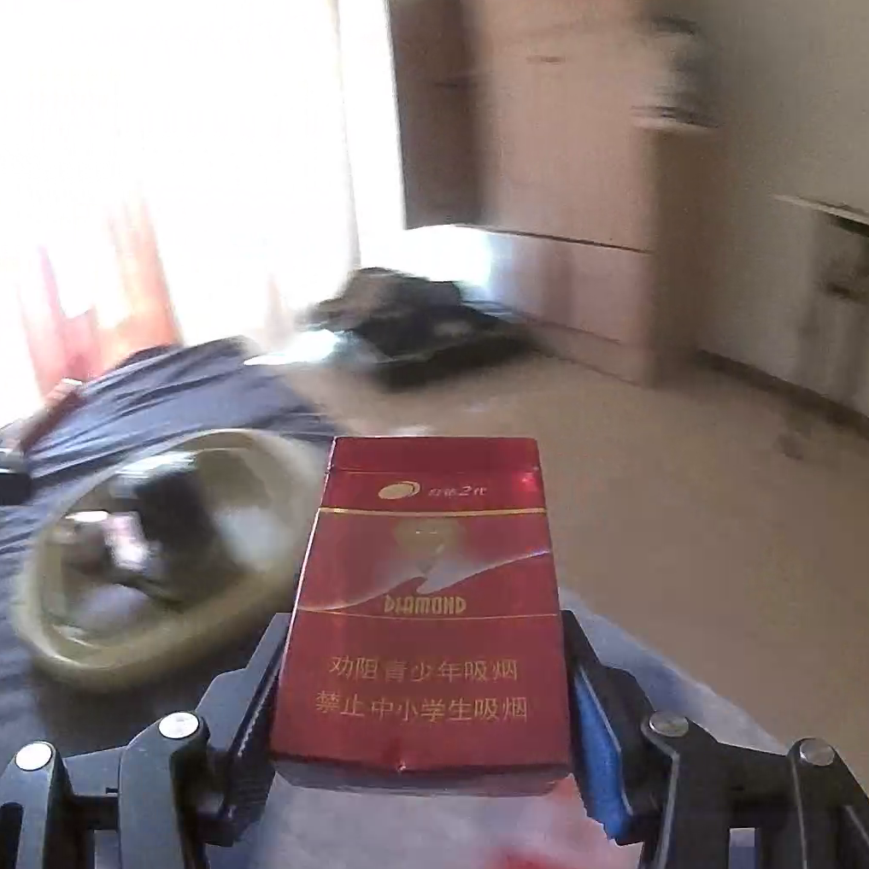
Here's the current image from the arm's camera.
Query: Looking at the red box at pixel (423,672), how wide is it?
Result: 5.3 cm
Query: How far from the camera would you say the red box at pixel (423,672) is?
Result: I'd estimate 9.2 cm.
